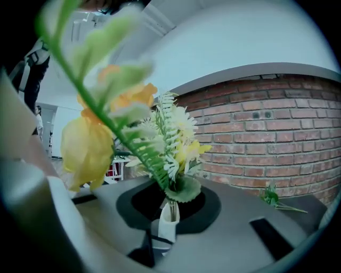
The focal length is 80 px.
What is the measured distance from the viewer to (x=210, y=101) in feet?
1.593

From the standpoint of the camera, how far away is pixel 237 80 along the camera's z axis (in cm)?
36.0

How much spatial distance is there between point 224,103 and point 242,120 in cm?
14.5

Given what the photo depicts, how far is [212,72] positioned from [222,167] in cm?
54.3

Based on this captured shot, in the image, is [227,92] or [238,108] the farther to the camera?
[227,92]

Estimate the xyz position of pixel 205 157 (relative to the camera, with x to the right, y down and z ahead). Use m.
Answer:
(0.218, 0.143, 0.476)

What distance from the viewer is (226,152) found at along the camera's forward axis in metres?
0.397

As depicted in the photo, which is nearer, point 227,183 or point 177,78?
point 227,183

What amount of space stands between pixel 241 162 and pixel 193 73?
59.0 centimetres

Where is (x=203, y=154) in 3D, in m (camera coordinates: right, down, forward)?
(0.210, 0.128, 0.486)

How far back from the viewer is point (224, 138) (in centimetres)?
41.3

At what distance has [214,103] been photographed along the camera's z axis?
464 mm

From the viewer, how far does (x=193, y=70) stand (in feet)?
1.390

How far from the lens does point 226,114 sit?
0.414m

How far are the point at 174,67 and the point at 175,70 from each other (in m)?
0.047

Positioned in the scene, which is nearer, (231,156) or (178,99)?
(231,156)

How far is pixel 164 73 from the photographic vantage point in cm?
61.6
